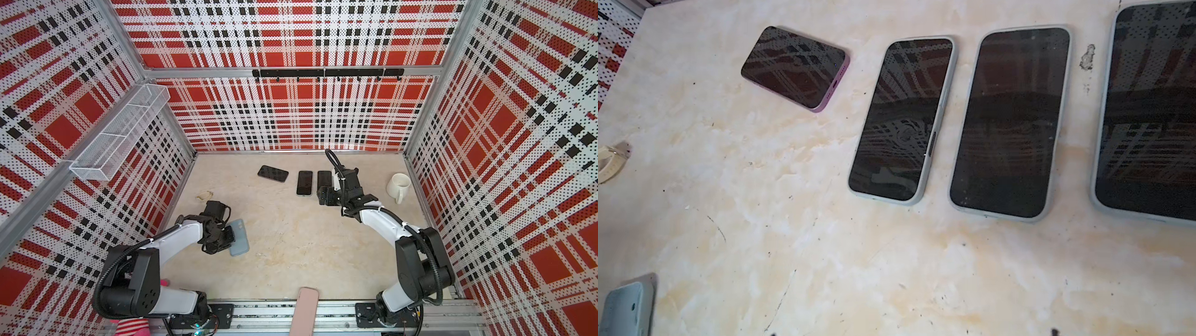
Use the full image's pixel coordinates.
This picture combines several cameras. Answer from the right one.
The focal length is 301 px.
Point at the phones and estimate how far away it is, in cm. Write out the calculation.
Pixel: (1008, 123)
Edges: (995, 214), (1026, 28)
Apparent size = √((1026 − 995)² + (214 − 28)²) = 189 px
Actual size ≈ 14.7 cm
Distance from the camera = focal length × actual size / apparent size = 301 × 14.7 / 189 = 23.4 cm
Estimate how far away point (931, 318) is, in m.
0.222
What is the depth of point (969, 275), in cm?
22.0
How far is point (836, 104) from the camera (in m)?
0.316
